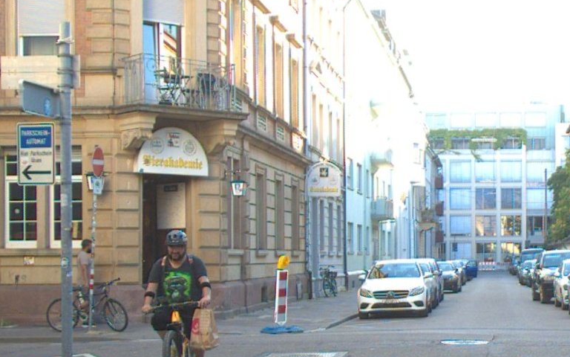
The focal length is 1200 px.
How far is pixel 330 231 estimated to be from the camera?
48.2 m

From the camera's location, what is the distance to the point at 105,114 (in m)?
26.9

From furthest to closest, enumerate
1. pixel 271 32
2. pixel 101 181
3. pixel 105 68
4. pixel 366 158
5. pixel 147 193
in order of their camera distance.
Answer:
pixel 366 158
pixel 271 32
pixel 147 193
pixel 105 68
pixel 101 181

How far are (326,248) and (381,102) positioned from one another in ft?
59.3

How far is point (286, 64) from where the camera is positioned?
3824cm

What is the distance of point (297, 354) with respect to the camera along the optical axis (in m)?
17.8

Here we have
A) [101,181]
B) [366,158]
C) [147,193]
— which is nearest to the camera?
[101,181]

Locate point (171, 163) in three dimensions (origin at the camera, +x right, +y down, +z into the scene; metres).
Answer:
(-2.50, -0.30, 27.42)

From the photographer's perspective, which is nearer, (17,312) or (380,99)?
(17,312)

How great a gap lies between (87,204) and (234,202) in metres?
4.51

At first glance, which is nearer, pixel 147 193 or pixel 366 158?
pixel 147 193

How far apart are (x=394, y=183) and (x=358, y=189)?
1868 cm

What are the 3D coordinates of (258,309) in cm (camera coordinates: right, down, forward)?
(-70, 332, 3216)

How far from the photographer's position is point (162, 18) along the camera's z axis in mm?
28126

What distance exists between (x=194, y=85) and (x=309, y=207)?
14066mm

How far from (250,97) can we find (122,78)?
523 centimetres

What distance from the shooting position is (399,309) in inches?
1200

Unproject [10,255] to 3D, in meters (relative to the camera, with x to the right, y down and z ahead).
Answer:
(-5.92, 1.62, 27.20)

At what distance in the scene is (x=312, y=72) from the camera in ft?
139

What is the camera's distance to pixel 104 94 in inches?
1065

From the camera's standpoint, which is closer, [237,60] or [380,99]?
[237,60]

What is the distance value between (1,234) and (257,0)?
9.83 meters

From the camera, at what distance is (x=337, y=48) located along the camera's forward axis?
50753 millimetres
